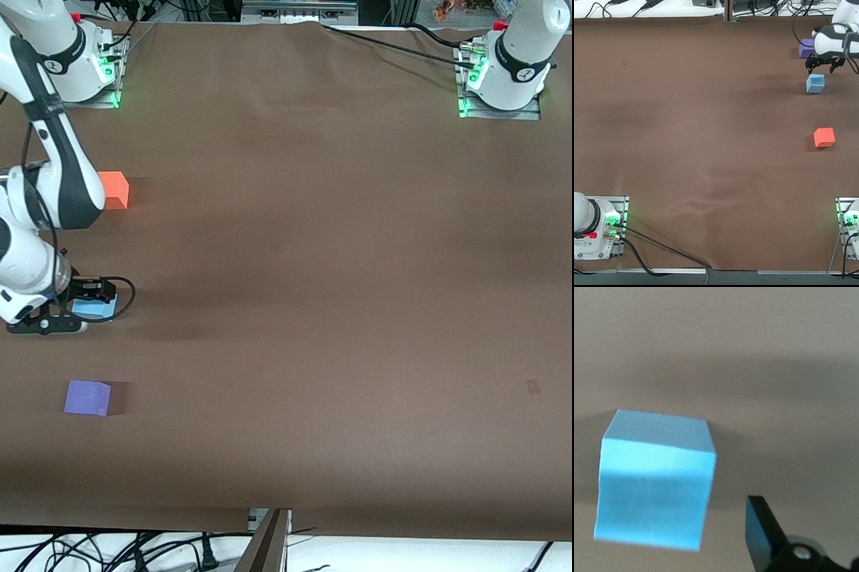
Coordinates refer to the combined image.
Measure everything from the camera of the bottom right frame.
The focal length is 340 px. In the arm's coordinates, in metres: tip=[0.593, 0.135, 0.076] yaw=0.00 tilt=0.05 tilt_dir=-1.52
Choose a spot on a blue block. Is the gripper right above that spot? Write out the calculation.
Blue block: pixel (655, 478)
Going straight down, the gripper lands at: (651, 490)
Offset right in the image ≈ 0.002 m
Offset up in the image ≈ 0.007 m
Image right, in the arm's axes = (cos(yaw), sin(yaw)) = (cos(0.00), sin(0.00)) = (1.000, 0.000)
Image up, in the arm's axes = (-sin(yaw), cos(yaw)) = (0.000, 1.000)
Move = offset right × image right + offset up × image up = 0.002 × (1.000, 0.000) + 0.007 × (0.000, 1.000) = (0.002, 0.007) m
New position = tip + move = (0.593, 0.135) + (0.002, 0.007) = (0.595, 0.142) m
Length of the move = √(0.002² + 0.007²) = 0.007 m
Lined up (within 0.02 m)? 0.007 < 0.02, so yes
